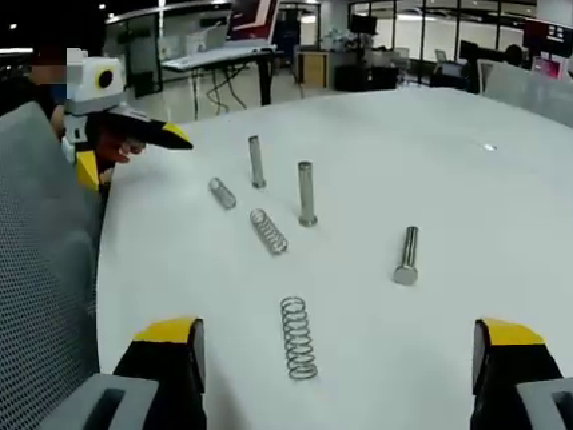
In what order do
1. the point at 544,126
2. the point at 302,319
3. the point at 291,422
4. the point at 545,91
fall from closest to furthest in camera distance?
the point at 291,422, the point at 302,319, the point at 544,126, the point at 545,91

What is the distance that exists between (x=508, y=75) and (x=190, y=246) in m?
1.319

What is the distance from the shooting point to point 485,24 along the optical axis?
125.35 inches

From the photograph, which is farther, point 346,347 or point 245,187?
point 245,187

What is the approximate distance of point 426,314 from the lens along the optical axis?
0.521ft

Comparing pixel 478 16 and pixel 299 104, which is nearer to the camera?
pixel 299 104

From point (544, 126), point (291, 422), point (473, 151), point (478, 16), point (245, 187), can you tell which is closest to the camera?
point (291, 422)

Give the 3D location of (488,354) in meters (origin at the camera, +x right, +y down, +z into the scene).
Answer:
(0.066, 0.049, 0.070)

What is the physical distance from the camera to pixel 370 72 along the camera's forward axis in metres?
4.091

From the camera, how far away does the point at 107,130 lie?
0.310 meters

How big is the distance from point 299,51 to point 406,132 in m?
4.889

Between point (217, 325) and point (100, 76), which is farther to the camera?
point (100, 76)

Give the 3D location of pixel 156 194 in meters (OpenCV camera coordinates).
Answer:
(-0.168, -0.025, 0.337)

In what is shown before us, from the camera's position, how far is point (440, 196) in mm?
275

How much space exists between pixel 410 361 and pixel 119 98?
1.336ft

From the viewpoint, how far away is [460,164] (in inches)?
13.38

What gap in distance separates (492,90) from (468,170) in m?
0.992

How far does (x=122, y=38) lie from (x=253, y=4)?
19.548 ft

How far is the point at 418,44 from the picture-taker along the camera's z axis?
170.91 inches

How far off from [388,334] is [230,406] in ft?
0.331

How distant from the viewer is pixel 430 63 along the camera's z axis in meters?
4.154

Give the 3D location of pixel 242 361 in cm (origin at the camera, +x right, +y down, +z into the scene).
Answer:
(-2.8, 8.5, 14.9)

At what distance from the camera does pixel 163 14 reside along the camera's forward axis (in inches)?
175.80
